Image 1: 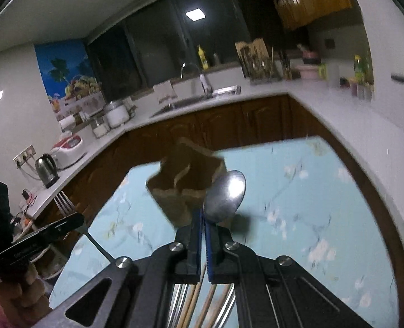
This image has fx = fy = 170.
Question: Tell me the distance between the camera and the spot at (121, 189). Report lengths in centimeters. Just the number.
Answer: 61.2

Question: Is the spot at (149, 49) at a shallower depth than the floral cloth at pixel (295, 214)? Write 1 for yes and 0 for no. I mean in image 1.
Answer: 0

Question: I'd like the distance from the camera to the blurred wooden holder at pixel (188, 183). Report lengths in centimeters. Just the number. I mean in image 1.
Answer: 32.3

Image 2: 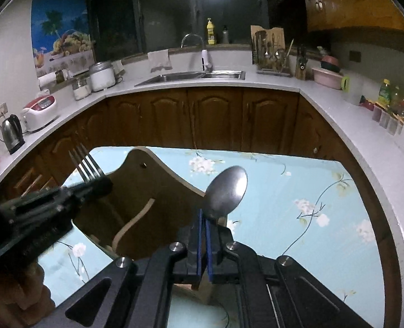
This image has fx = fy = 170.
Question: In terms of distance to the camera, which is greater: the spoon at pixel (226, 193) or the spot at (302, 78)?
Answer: spot at (302, 78)

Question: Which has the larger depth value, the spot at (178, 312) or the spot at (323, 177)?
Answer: spot at (323, 177)

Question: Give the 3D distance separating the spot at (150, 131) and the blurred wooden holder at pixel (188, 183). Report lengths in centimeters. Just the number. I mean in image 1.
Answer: 125.3

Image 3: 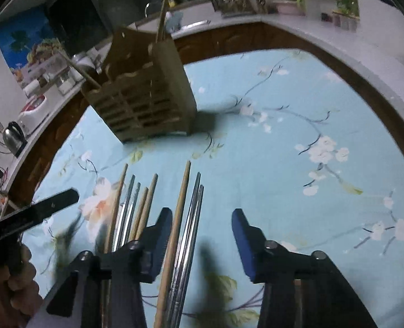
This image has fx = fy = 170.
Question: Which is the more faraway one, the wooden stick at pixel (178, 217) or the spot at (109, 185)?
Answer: spot at (109, 185)

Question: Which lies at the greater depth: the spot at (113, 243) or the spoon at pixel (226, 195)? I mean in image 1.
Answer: spot at (113, 243)

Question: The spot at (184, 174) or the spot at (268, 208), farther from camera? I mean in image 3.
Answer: spot at (184, 174)

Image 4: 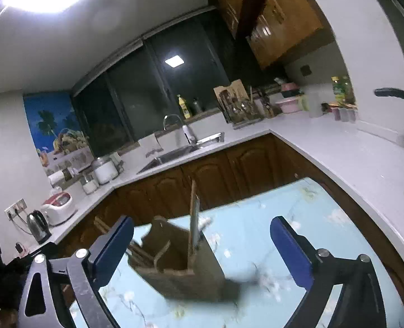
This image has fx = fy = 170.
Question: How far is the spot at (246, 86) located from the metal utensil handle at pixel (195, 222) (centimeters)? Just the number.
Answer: 173.7

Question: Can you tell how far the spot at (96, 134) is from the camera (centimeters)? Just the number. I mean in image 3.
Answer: 36.8

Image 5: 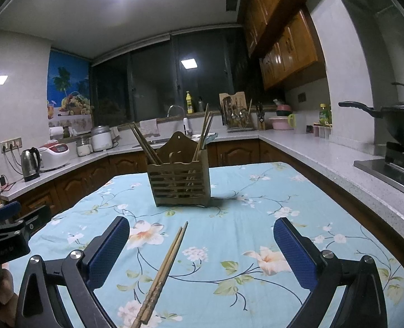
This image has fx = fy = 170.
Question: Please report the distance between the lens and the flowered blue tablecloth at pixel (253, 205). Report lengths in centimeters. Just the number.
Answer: 38.6

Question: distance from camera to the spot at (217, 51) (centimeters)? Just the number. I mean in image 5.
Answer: 186.1

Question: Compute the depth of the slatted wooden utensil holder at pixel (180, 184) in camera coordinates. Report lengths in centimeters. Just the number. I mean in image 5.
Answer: 41.5

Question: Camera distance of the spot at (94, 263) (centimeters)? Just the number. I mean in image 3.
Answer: 6.1

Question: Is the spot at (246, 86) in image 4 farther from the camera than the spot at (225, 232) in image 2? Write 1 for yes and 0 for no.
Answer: 1

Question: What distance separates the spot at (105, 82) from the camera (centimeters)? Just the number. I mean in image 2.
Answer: 137.8

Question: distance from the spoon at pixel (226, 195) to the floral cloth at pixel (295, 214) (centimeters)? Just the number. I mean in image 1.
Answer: 28.8

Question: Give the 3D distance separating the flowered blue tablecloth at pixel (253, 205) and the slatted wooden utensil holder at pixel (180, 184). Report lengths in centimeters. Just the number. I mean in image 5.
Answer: 18.1

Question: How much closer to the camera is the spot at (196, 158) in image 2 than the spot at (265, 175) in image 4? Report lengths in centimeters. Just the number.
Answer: 82.3

